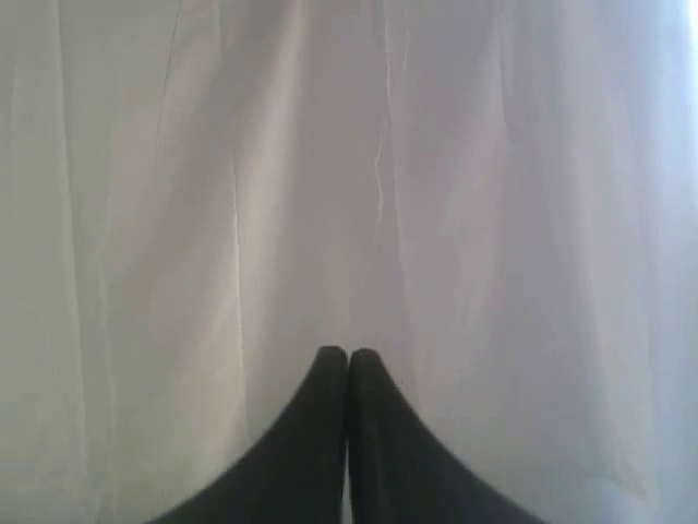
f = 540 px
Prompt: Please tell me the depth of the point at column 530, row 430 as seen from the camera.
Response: 48.9 cm

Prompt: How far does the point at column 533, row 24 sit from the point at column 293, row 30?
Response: 20.6 cm

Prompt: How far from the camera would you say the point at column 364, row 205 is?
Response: 47.1 cm

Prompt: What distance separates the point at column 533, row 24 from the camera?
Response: 46.7 cm

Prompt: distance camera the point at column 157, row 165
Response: 46.4 cm

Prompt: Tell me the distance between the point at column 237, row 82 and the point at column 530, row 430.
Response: 40.1 cm

